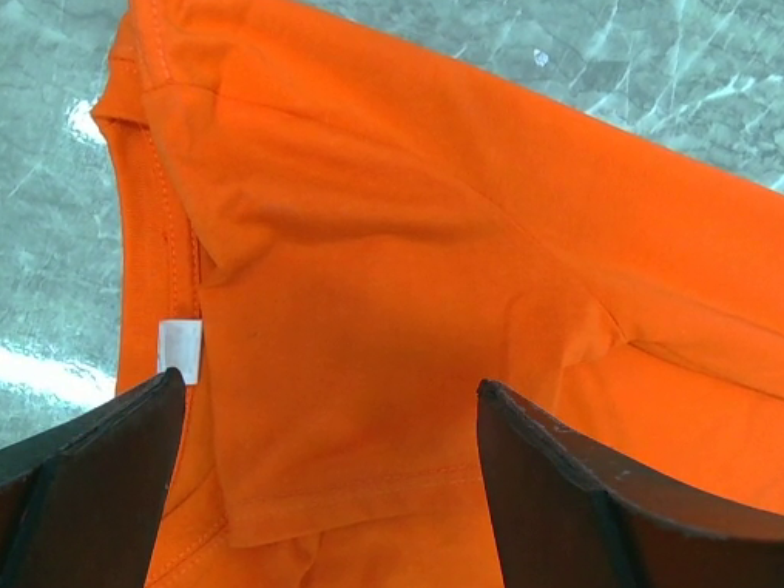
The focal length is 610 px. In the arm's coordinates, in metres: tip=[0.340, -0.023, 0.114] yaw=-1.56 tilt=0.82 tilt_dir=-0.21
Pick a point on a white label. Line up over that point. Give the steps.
White label: at (181, 337)
Spot straight below the gripper: (286, 343)
Offset right in the picture ≈ -0.040 m
Offset up in the picture ≈ 0.003 m
Picture right, in the arm's axes = (cos(yaw), sin(yaw)) = (cos(-1.56), sin(-1.56)) = (0.011, -1.000)
Picture up, in the arm's axes = (-sin(yaw), cos(yaw)) = (1.000, 0.011)
Move = offset right · picture right + offset up · picture up = -0.040 · (0.011, -1.000) + 0.003 · (1.000, 0.011) = (0.003, 0.040) m
New position = tip + move = (0.340, -0.023) + (0.003, 0.040) = (0.343, 0.017) m
Length of the move = √(0.003² + 0.040²) = 0.040 m
Already lined up (within 0.02 m)? 0.040 ≥ 0.02, so no
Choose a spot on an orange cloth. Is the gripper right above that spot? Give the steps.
Orange cloth: at (391, 229)
Spot straight below the gripper: (286, 343)
Offset right in the picture ≈ 0.040 m
Offset up in the picture ≈ 0.046 m
Picture right, in the arm's axes = (cos(yaw), sin(yaw)) = (cos(-1.56), sin(-1.56)) = (0.011, -1.000)
Picture up, in the arm's axes = (-sin(yaw), cos(yaw)) = (1.000, 0.011)
Move = offset right · picture right + offset up · picture up = 0.040 · (0.011, -1.000) + 0.046 · (1.000, 0.011) = (0.046, -0.039) m
New position = tip + move = (0.340, -0.023) + (0.046, -0.039) = (0.386, -0.062) m
Length of the move = √(0.046² + (-0.039)²) = 0.060 m
Lined up (within 0.02 m)? 0.060 ≥ 0.02, so no
